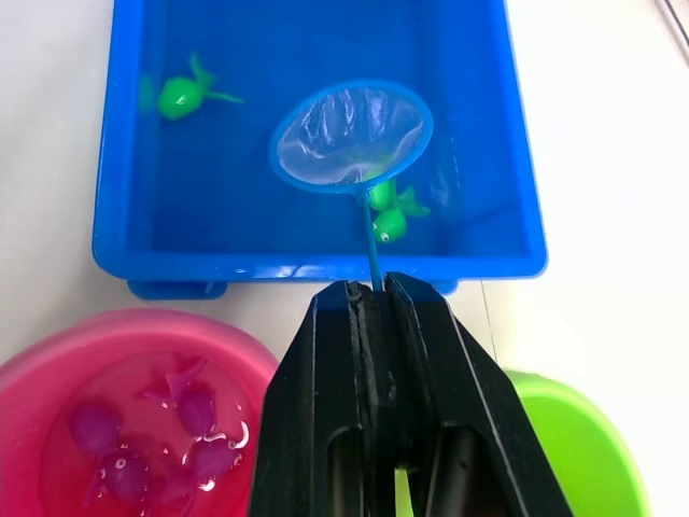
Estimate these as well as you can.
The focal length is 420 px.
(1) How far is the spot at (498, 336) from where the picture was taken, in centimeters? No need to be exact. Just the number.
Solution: 27
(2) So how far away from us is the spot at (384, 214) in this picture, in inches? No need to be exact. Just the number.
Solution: 10
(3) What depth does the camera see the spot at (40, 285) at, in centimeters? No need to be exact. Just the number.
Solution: 20
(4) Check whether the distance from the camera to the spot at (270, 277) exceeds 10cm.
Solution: Yes
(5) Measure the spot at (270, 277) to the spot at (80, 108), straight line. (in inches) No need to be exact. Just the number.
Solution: 6
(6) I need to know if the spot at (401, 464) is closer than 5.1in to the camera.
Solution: Yes
